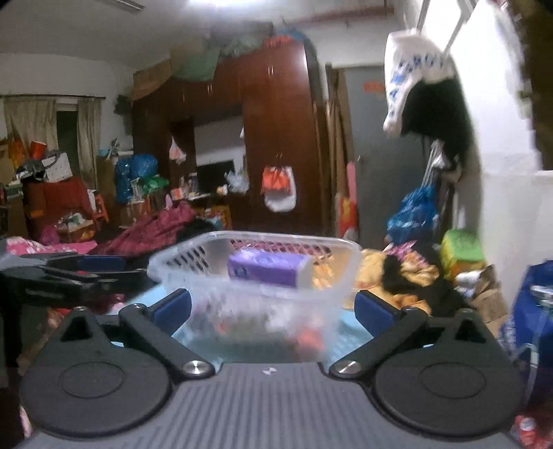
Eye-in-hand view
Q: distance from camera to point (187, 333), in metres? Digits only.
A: 0.38
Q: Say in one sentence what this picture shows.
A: A dark gripper is held in front of an open plastic bin with a packet in it, in a cluttered room.
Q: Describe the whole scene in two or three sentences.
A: The view looks past two gripper fingers towards a pale, open container in the middle of a room. Bags, cloth and other belongings are piled around it, and some clothes hang near the walls. Tall brown furniture or a door stands at the back, and a dark device sticks in from the left edge.
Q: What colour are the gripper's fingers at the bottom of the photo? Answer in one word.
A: Black
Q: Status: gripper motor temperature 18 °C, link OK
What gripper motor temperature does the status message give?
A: 18 °C
